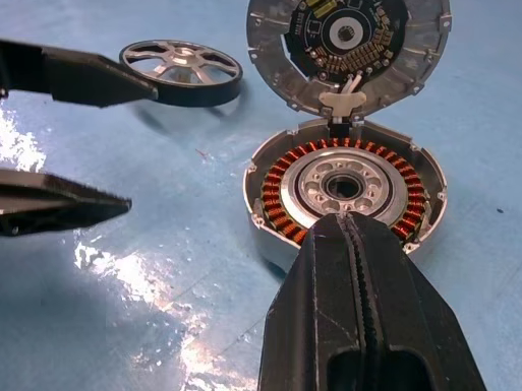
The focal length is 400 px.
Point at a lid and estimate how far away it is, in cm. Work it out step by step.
Position in the image: (349, 13)
Endpoints: (247, 28), (450, 28)
Size in the image = 450 - 247 = 203 px
True size: about 9.5 cm
Depth = focal length * true size / size in the image = 400 * 9.5 / 203 = 18.7 cm
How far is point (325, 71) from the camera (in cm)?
21.0
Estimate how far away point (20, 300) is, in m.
0.19
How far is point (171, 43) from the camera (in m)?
0.31
